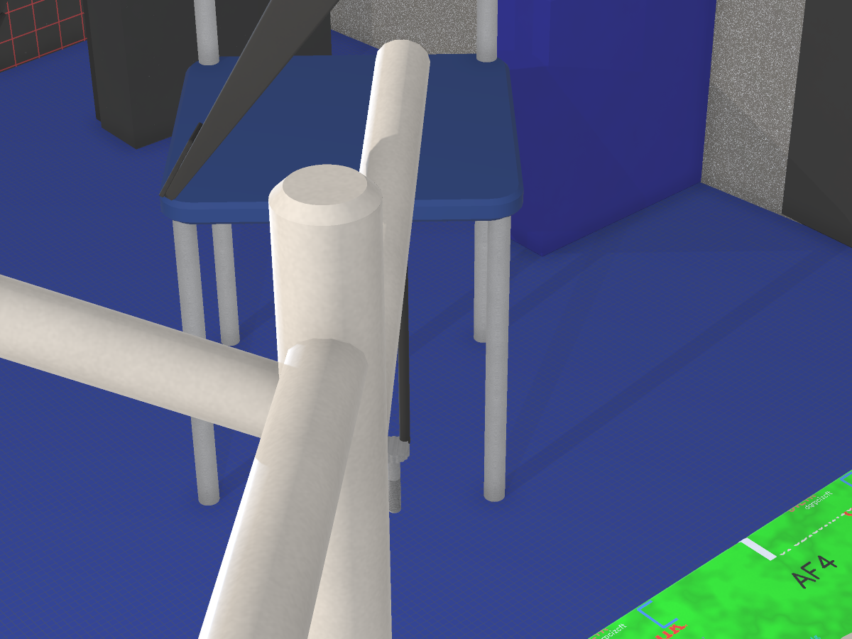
What is the true 3D distance from the bolt at 395,458 to the point at 588,483 (m)?
Answer:
2.10
Checking: how far is the point at 88,350 from my camera right now (m)?
Answer:
0.26
Is the point at 321,69 out past 1m from the camera? Reply YES or NO.
Answer:
YES
i need the depth for the bolt at 395,458
In m, please.
Answer:
0.40
Estimate the distance from the camera to the point at 38,224. In m, please.
Answer:
3.07
At what distance from the camera does the point at 423,570 appear (m)?
Answer:
2.33
